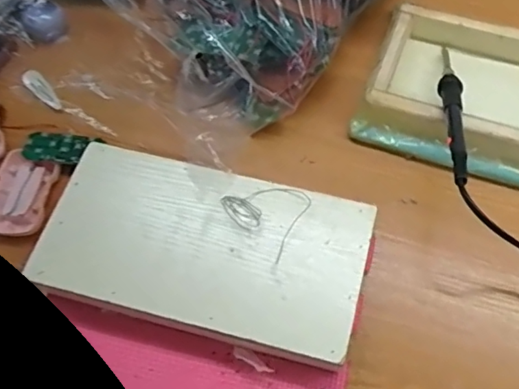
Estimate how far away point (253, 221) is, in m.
0.44
